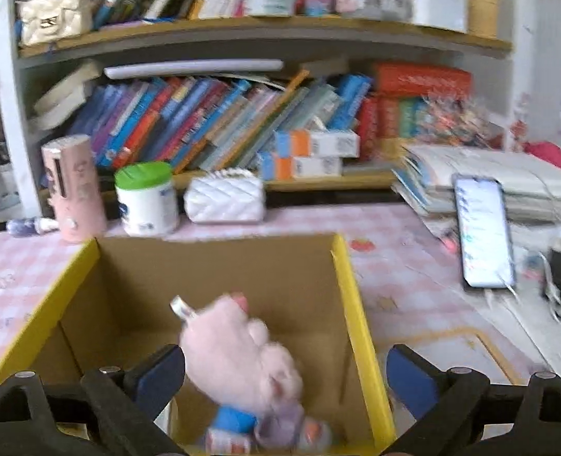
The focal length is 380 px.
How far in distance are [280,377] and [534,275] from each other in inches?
15.21

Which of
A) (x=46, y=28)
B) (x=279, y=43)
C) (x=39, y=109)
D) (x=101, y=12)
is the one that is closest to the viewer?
(x=46, y=28)

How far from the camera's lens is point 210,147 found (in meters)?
0.711

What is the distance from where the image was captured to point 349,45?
740mm

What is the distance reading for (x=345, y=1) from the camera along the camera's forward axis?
1.847 feet

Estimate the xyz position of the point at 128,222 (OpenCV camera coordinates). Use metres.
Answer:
(-0.231, -0.012, 0.563)

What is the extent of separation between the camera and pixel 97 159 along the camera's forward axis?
2.214 feet

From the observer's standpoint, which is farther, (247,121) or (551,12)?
(551,12)

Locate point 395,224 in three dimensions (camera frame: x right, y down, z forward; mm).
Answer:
(187, -7, 615)

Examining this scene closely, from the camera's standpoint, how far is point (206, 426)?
0.931ft

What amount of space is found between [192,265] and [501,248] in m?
0.372

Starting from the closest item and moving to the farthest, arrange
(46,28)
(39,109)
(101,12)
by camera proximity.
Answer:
(46,28) → (101,12) → (39,109)

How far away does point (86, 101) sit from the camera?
1.982ft

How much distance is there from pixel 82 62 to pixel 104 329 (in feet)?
1.761

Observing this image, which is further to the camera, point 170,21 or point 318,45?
point 318,45

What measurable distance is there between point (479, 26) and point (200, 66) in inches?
20.47

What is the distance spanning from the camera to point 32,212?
61.4 centimetres

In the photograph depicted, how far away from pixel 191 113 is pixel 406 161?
0.390 m

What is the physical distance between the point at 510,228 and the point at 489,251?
0.069 metres

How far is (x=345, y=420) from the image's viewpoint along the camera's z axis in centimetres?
28.5

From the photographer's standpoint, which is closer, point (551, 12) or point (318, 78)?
point (318, 78)

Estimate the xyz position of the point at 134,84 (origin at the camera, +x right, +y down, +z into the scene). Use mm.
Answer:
(-263, -263, 638)

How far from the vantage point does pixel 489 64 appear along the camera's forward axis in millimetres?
682
